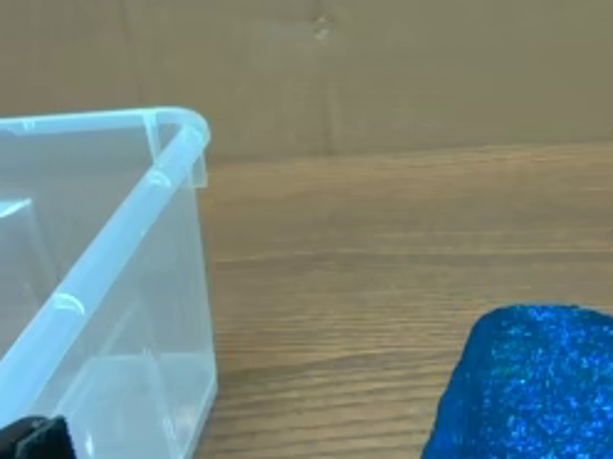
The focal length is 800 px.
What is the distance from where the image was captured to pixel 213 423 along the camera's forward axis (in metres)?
0.397

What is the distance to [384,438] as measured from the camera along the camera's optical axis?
36.6 cm

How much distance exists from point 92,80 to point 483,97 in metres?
0.310

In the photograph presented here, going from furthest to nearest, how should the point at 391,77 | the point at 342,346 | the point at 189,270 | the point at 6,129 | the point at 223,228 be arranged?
1. the point at 391,77
2. the point at 223,228
3. the point at 342,346
4. the point at 6,129
5. the point at 189,270

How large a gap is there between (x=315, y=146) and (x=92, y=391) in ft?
1.338

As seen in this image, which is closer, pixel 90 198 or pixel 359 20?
pixel 90 198

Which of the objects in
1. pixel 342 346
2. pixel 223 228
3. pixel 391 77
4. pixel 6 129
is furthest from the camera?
pixel 391 77

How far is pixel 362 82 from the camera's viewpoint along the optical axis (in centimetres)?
62.5

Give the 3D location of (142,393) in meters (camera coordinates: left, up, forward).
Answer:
(0.060, -0.061, 0.322)

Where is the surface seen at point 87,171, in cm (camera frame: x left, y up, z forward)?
(9.8, 2.8, 39.1)

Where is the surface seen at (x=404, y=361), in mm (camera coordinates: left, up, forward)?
(-51, -67, 411)

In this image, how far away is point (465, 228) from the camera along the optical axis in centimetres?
51.7

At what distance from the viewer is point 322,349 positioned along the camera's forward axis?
16.98 inches

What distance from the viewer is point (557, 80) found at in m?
0.594

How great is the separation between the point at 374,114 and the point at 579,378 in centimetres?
36.9

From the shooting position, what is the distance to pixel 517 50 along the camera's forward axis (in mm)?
590

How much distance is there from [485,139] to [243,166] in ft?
0.643

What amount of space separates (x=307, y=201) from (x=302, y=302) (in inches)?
5.22

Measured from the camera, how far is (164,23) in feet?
2.076

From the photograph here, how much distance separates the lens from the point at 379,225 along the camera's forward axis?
53.9 cm

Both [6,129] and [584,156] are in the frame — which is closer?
[6,129]

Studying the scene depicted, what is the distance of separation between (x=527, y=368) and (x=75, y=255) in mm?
223

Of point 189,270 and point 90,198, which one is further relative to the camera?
point 90,198
